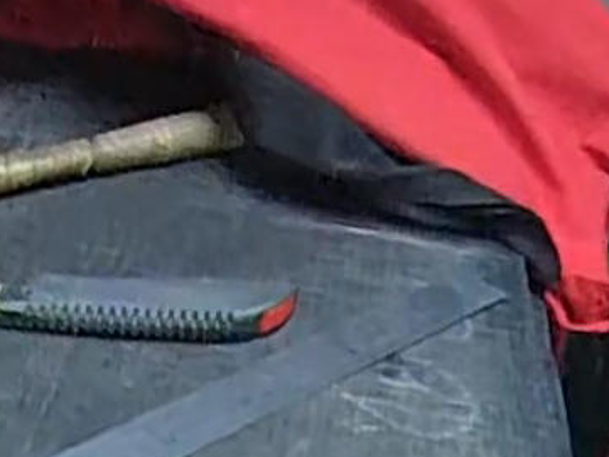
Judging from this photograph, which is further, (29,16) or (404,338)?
(29,16)

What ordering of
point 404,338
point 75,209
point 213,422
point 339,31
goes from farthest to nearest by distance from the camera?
point 339,31, point 75,209, point 404,338, point 213,422

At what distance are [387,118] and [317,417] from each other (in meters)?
0.342

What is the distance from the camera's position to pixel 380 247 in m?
0.570

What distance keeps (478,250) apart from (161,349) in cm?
19.1

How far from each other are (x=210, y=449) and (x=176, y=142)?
24.0 centimetres

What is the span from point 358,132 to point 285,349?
14.9 centimetres

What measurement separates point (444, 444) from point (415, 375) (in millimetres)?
45

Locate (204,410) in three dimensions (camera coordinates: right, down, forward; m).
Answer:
(-0.039, 0.071, 0.436)

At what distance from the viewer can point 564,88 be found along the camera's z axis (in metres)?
0.785

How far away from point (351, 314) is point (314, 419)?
0.072 meters

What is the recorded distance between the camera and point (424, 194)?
22.86 inches

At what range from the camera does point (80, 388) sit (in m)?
0.439

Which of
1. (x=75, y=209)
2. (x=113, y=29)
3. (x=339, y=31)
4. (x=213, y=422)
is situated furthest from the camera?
(x=339, y=31)

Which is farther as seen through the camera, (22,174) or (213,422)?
(22,174)

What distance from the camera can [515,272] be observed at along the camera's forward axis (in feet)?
1.867

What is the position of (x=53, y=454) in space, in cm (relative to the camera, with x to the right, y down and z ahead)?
(-9.2, 8.3, 40.5)

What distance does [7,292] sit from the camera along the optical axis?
473 mm

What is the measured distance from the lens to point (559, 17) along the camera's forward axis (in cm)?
76.5

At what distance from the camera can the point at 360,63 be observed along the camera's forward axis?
71.7 cm

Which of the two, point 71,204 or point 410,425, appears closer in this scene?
point 410,425

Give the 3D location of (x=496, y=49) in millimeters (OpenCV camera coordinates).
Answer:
(132, -123, 774)

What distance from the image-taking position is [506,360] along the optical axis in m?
0.500
